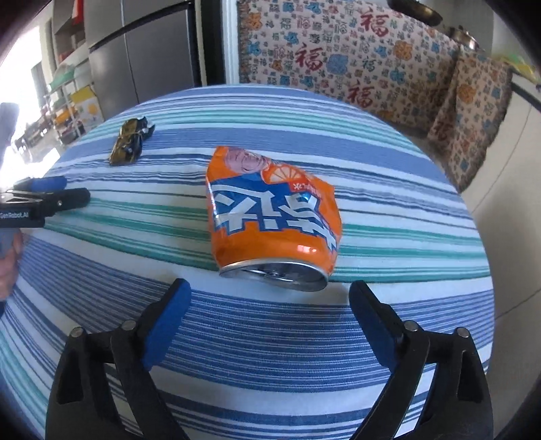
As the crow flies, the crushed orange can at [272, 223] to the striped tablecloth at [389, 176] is 168 mm.
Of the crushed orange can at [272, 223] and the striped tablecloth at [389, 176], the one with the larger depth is the striped tablecloth.
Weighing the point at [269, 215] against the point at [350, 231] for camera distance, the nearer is the point at [269, 215].
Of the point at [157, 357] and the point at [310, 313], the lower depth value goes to the point at [157, 357].
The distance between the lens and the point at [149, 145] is 224 mm.
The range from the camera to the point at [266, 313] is 113 mm.
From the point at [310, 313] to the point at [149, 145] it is 260 mm.
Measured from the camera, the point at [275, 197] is 105 mm away.
